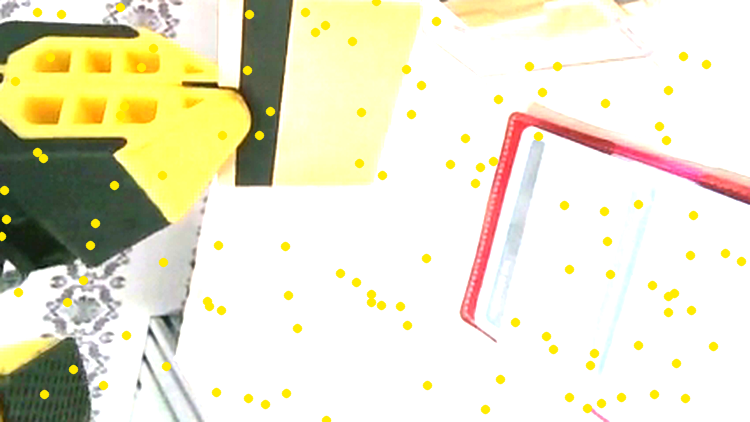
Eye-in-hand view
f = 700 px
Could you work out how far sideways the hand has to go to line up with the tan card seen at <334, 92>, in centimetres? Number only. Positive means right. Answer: -2.5
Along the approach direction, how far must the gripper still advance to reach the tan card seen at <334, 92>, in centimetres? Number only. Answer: 11.9
